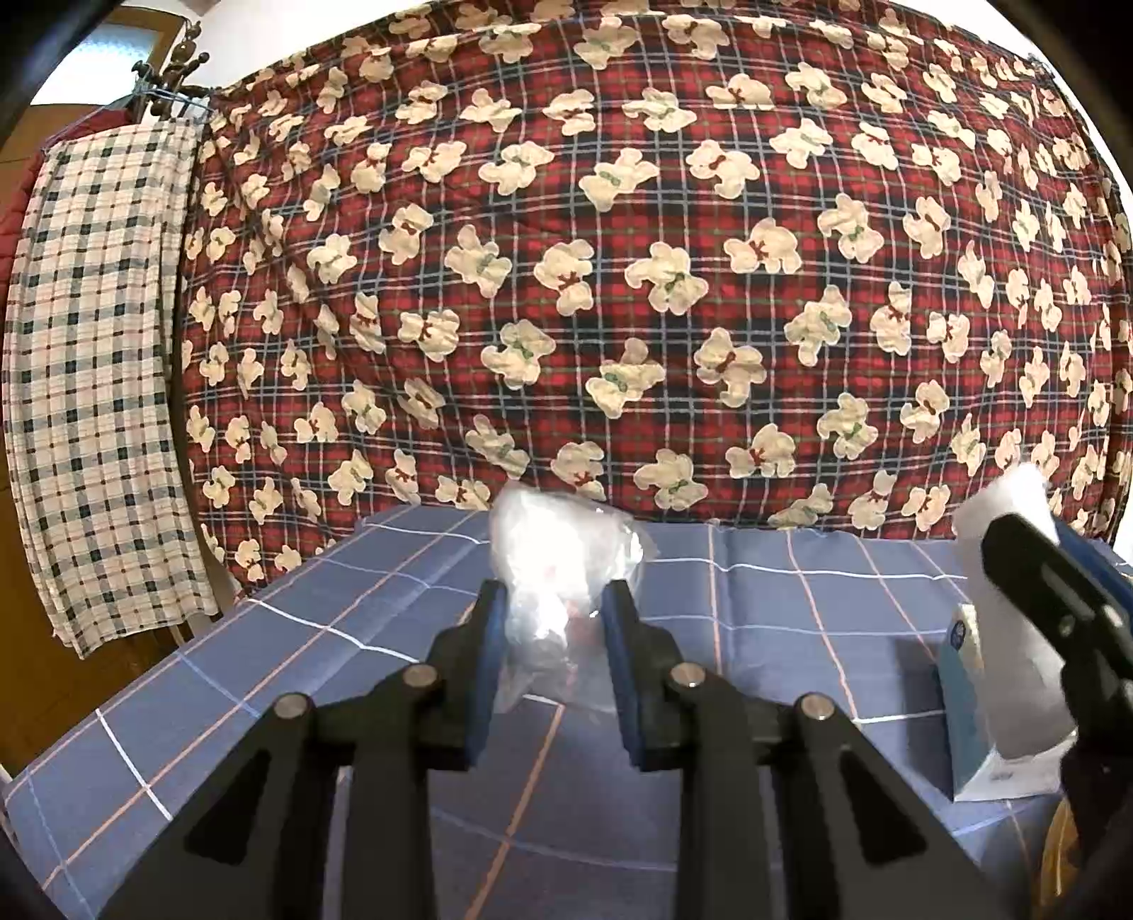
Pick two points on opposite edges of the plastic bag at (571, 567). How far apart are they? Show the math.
True size ~ 6.5 cm
Edges: (570, 703), (572, 495)
Apparent size = sqrt((572 - 570)**2 + (703 - 495)**2) = 208 px
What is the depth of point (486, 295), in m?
0.41
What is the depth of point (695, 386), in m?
0.40
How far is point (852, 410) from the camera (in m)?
0.36
